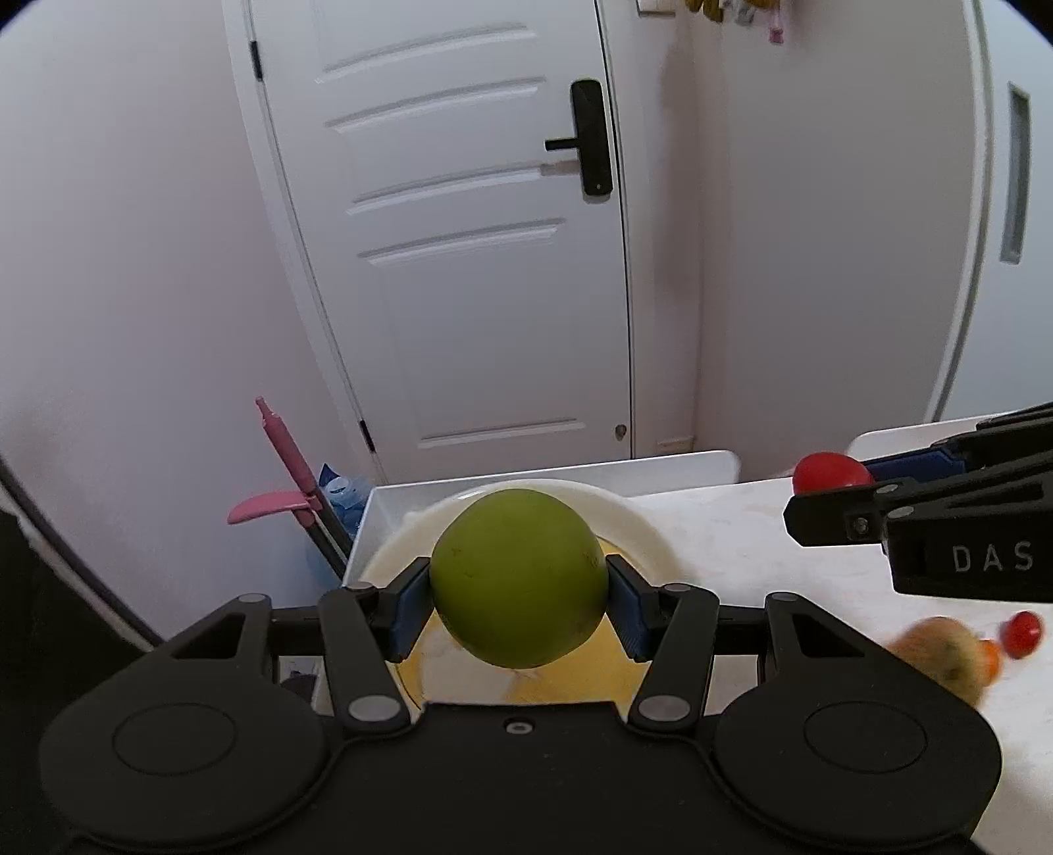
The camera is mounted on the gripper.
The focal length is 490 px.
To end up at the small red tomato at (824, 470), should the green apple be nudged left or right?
right

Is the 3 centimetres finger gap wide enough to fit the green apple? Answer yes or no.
No.

